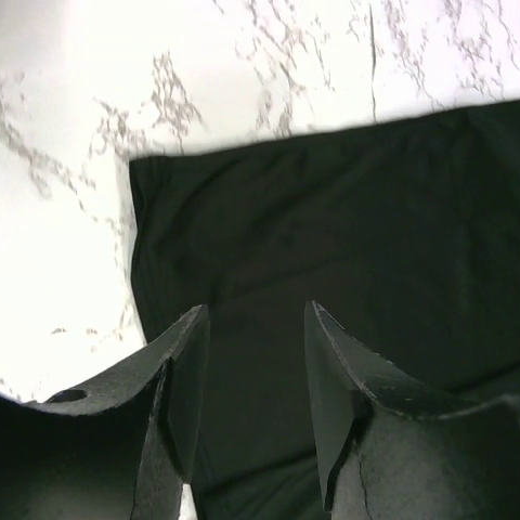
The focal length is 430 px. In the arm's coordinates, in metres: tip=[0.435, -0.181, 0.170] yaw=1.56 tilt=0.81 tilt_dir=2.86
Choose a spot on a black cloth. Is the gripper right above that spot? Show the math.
Black cloth: at (442, 232)
Going straight down, the gripper lands at: (196, 265)
Error right in the image ≈ 0.203 m
Error up in the image ≈ 0.020 m
Image right, in the arm's axes = (cos(yaw), sin(yaw)) = (cos(1.56), sin(1.56)) = (0.011, 1.000)
Image up, in the arm's axes = (-sin(yaw), cos(yaw)) = (-1.000, 0.011)
Move = error right × image right + error up × image up = 0.203 × (0.011, 1.000) + 0.020 × (-1.000, 0.011) = (-0.018, 0.203) m
Target = tip + move = (0.435, -0.181) + (-0.018, 0.203) = (0.417, 0.022) m
Distance to move = √((-0.018)² + 0.203²) = 0.204 m
Lined up (within 0.02 m)? 0.204 ≥ 0.02, so no
